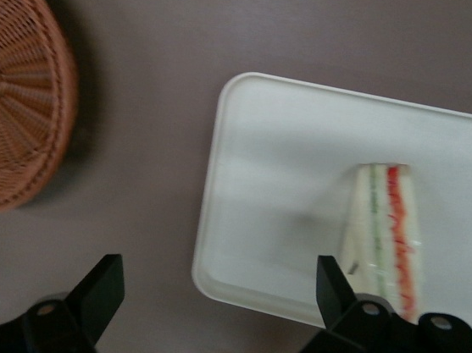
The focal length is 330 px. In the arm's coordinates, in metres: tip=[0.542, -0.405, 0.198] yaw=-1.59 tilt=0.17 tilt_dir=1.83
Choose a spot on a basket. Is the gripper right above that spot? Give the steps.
Basket: at (13, 83)
Spot straight below the gripper: (263, 165)
Gap right in the picture ≈ -0.275 m
Gap up in the picture ≈ 0.089 m
Picture right, in the arm's axes = (cos(yaw), sin(yaw)) = (cos(-1.59), sin(-1.59)) = (-0.019, -1.000)
Picture up, in the arm's axes = (-sin(yaw), cos(yaw)) = (1.000, -0.019)
Move = gap right × picture right + gap up × picture up = -0.275 × (-0.019, -1.000) + 0.089 × (1.000, -0.019) = (0.094, 0.273) m
Target = tip + move = (0.542, -0.405) + (0.094, 0.273) = (0.636, -0.132) m
Length of the move = √(0.094² + 0.273²) = 0.289 m
Lined up (within 0.02 m)? 0.289 ≥ 0.02, so no
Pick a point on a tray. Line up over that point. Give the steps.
Tray: at (279, 158)
Spot straight below the gripper: (263, 165)
Gap right in the picture ≈ 0.016 m
Gap up in the picture ≈ 0.008 m
Picture right, in the arm's axes = (cos(yaw), sin(yaw)) = (cos(-1.59), sin(-1.59)) = (-0.019, -1.000)
Picture up, in the arm's axes = (-sin(yaw), cos(yaw)) = (1.000, -0.019)
Move = gap right × picture right + gap up × picture up = 0.016 × (-0.019, -1.000) + 0.008 × (1.000, -0.019) = (0.008, -0.016) m
Target = tip + move = (0.542, -0.405) + (0.008, -0.016) = (0.550, -0.421) m
Length of the move = √(0.008² + (-0.016)²) = 0.018 m
Lined up to begin with (within 0.02 m)? 0.018 < 0.02, so yes
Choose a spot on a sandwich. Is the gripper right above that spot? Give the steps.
Sandwich: at (385, 235)
Spot straight below the gripper: (263, 165)
Gap right in the picture ≈ 0.115 m
Gap up in the picture ≈ -0.048 m
Picture right, in the arm's axes = (cos(yaw), sin(yaw)) = (cos(-1.59), sin(-1.59)) = (-0.019, -1.000)
Picture up, in the arm's axes = (-sin(yaw), cos(yaw)) = (1.000, -0.019)
Move = gap right × picture right + gap up × picture up = 0.115 × (-0.019, -1.000) + (-0.048) × (1.000, -0.019) = (-0.050, -0.114) m
Target = tip + move = (0.542, -0.405) + (-0.050, -0.114) = (0.492, -0.519) m
Length of the move = √((-0.050)² + (-0.114)²) = 0.124 m
Lined up (within 0.02 m)? 0.124 ≥ 0.02, so no
